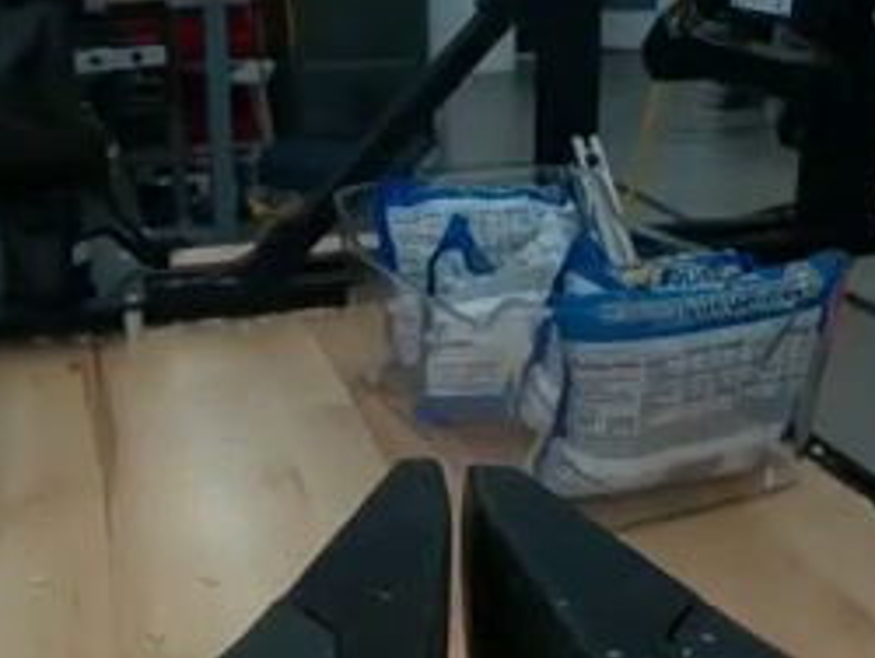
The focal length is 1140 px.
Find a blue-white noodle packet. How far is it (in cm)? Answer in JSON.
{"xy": [677, 365], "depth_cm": 50.8}
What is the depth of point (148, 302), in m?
0.78
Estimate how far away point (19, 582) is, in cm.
46.4
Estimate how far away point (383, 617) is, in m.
0.07
